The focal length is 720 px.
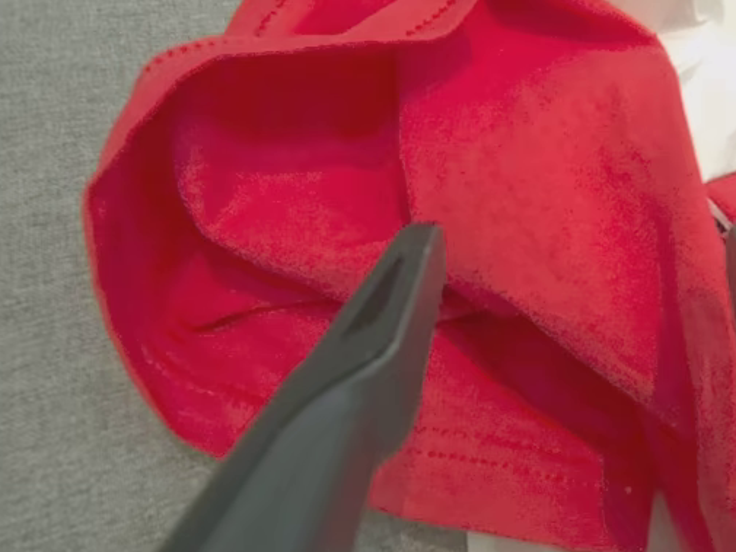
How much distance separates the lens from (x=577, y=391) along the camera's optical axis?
5.82 inches

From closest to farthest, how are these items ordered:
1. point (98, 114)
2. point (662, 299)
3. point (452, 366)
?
point (662, 299) < point (452, 366) < point (98, 114)

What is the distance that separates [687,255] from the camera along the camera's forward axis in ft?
0.406

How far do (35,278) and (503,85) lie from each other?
11.0 centimetres

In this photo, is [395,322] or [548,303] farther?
[548,303]

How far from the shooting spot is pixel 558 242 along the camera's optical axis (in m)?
0.130

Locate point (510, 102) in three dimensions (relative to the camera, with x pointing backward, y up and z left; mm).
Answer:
(-141, 35, -28)

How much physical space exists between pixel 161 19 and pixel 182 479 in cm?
12.7

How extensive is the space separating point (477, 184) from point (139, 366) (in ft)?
0.245

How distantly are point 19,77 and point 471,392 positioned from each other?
0.466ft

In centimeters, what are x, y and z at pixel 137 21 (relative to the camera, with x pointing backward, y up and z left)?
(-21.4, 7.1, 6.3)

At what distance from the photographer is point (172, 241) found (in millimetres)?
155

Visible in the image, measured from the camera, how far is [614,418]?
146 millimetres

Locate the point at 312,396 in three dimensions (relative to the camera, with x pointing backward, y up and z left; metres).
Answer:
(-0.082, -0.013, 0.005)

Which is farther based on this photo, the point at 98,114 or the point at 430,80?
the point at 98,114

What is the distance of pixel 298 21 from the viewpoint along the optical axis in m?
0.151

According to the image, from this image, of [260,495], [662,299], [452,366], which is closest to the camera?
[260,495]

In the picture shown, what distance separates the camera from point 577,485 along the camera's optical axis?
14.5 centimetres

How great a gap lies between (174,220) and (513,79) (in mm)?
73

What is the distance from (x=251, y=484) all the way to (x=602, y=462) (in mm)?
95

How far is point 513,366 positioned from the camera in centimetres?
15.1

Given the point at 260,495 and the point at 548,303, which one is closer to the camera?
the point at 260,495

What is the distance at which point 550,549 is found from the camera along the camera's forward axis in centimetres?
14.9
